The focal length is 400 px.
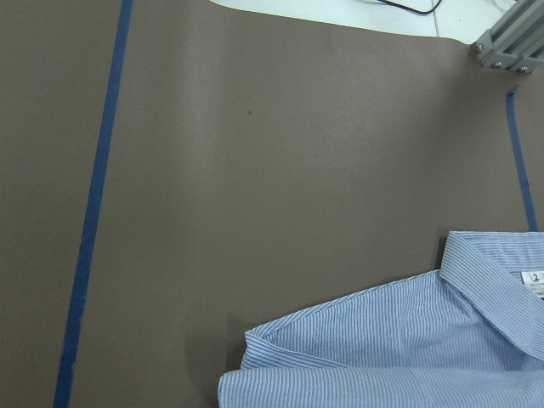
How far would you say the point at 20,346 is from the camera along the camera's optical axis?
267 millimetres

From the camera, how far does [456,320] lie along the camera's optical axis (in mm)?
327

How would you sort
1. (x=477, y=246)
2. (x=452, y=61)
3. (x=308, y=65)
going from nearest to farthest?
(x=477, y=246) < (x=308, y=65) < (x=452, y=61)

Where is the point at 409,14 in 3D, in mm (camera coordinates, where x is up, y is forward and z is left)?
(283, 581, -202)

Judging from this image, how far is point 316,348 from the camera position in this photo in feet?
0.991

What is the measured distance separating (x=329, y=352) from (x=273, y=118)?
0.673 ft

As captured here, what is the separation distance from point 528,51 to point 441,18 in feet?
0.743

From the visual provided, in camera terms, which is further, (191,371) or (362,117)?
(362,117)

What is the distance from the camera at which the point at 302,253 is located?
1.067ft

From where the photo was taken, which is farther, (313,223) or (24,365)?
(313,223)

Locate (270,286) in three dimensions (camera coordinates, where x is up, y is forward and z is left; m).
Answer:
(-0.064, 0.312, 0.001)

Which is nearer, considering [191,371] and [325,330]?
[191,371]

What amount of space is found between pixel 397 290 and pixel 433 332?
0.044 m

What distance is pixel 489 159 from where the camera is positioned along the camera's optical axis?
392 millimetres

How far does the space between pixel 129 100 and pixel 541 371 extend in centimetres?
41.7

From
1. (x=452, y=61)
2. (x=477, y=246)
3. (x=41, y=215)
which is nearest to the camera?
(x=41, y=215)

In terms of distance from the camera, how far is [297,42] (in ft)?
1.290

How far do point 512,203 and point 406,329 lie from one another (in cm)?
17.2

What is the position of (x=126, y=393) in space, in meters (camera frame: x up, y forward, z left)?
(-0.128, 0.270, 0.100)

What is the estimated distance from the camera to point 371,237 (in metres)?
0.341

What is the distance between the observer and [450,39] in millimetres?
432

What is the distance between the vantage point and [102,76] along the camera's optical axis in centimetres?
34.2

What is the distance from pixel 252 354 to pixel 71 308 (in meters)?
0.132
